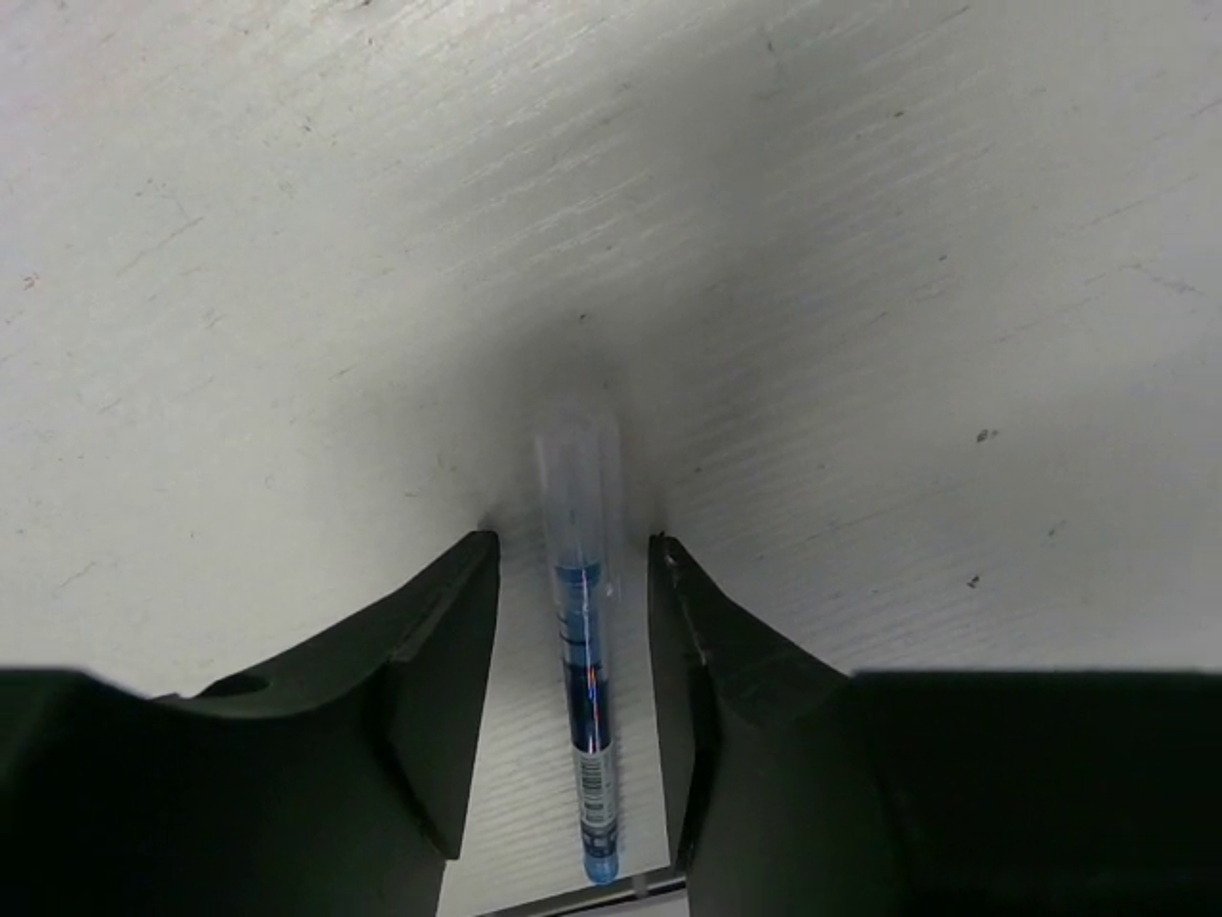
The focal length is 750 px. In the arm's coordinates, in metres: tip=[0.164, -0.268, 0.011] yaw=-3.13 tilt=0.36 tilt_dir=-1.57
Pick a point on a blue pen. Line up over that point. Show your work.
Blue pen: pixel (579, 444)
Going straight down, the gripper lands at: (569, 550)
Offset right in the image ≈ 0.002 m
Offset up in the image ≈ 0.024 m
Image right, in the arm's axes = (cos(yaw), sin(yaw)) = (cos(-3.13), sin(-3.13)) = (-1.000, -0.012)
Image up, in the arm's axes = (-sin(yaw), cos(yaw)) = (0.012, -1.000)
Move = offset right × image right + offset up × image up = 0.002 × (-1.000, -0.012) + 0.024 × (0.012, -1.000) = (-0.002, -0.024) m
New position = tip + move = (0.164, -0.268) + (-0.002, -0.024) = (0.162, -0.292) m
Length of the move = √((-0.002)² + (-0.024)²) = 0.024 m
Lined up before the move (within 0.02 m)? 0.024 ≥ 0.02, so no
